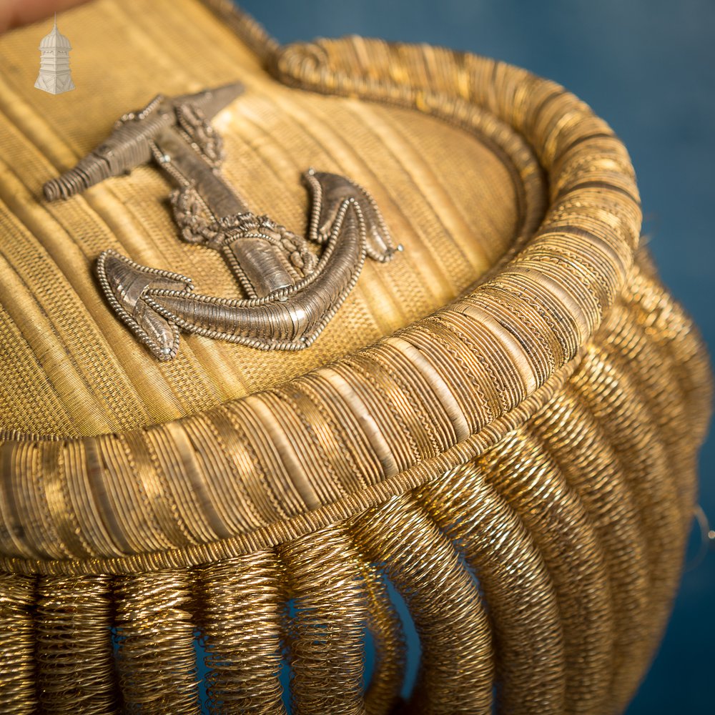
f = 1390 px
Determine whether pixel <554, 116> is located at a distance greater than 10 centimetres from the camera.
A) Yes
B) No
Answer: A
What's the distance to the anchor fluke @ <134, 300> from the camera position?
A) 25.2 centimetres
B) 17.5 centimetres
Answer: B
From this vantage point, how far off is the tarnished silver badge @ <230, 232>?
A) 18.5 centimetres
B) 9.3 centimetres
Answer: A
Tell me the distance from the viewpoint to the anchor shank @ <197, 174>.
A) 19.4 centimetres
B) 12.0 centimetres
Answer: A
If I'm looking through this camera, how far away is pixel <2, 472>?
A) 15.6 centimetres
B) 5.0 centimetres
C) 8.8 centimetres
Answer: A
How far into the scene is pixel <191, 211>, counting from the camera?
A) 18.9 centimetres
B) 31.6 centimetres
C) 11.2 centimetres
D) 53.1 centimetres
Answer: A
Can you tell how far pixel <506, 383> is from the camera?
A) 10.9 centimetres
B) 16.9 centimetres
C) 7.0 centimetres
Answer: B
